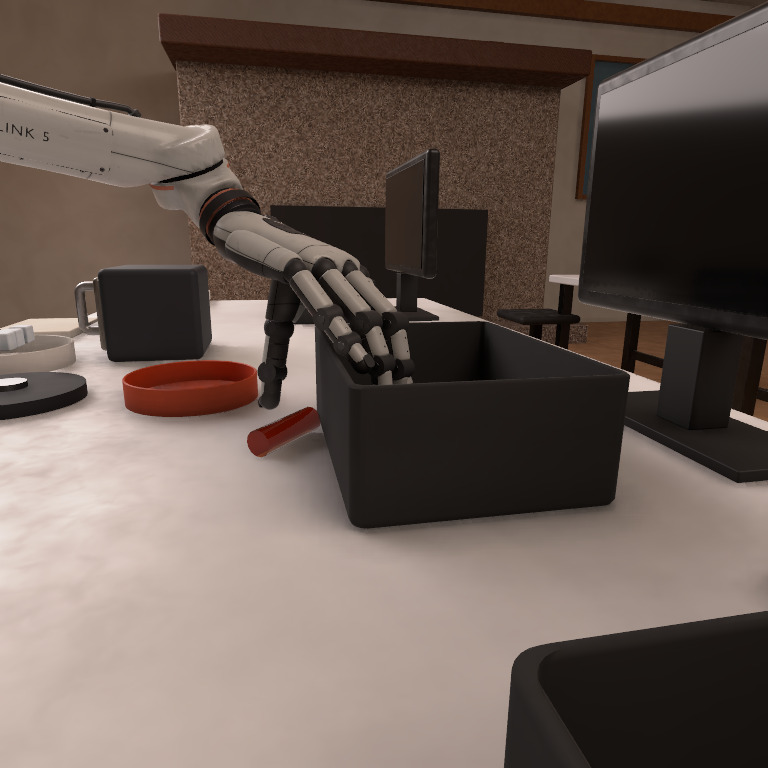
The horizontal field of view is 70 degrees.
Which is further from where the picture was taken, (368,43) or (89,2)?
(89,2)

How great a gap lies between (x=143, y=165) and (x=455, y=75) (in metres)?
4.938

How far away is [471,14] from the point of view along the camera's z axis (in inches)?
224.04

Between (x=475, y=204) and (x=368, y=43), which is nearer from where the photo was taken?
(x=368, y=43)

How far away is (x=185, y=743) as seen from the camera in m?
0.232

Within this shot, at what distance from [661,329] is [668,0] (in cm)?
362.8

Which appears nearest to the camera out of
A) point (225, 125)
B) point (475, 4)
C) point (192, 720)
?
point (192, 720)

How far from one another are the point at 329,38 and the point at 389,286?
2024 millimetres

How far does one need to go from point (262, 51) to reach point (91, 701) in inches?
190.01

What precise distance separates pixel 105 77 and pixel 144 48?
0.460m

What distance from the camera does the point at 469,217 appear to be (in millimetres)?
5102

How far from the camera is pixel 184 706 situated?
0.250 metres

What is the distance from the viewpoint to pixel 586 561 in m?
0.367

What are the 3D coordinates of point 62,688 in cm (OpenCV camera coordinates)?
(-15.2, 14.4, 25.9)

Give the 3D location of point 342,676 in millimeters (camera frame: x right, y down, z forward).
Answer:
(-20, 143, 268)

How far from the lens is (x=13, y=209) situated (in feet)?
17.360

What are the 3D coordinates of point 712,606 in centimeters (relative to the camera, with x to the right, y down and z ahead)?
(19.3, 13.1, 32.2)

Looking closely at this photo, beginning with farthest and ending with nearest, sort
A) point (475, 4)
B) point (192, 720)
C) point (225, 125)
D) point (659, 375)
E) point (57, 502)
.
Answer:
point (475, 4)
point (225, 125)
point (659, 375)
point (57, 502)
point (192, 720)

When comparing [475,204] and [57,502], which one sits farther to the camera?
[475,204]

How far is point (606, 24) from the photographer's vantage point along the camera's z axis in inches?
235.92

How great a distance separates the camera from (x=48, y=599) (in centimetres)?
32.3

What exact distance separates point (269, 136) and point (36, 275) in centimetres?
281.2

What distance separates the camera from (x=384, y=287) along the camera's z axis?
5102 mm
